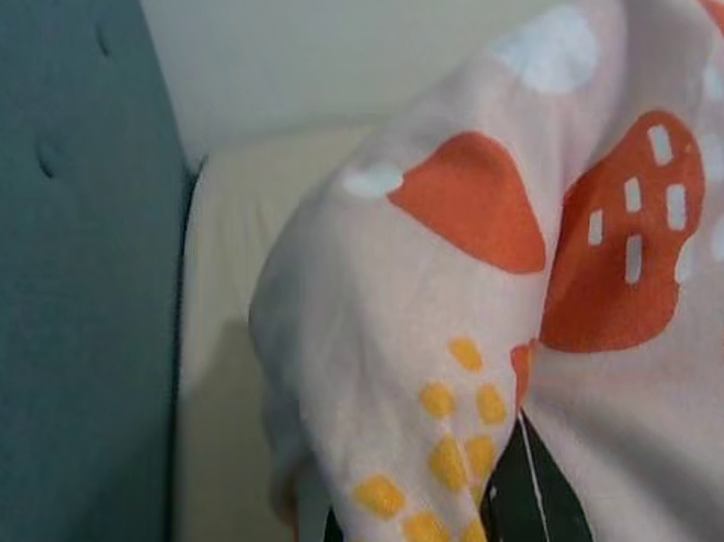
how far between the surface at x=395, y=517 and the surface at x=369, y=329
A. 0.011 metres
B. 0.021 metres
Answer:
B. 0.021 metres
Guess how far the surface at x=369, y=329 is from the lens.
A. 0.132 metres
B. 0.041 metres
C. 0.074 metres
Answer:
C. 0.074 metres
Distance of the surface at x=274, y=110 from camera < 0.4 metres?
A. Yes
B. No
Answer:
B. No
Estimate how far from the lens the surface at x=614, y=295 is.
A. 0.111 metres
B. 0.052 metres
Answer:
A. 0.111 metres
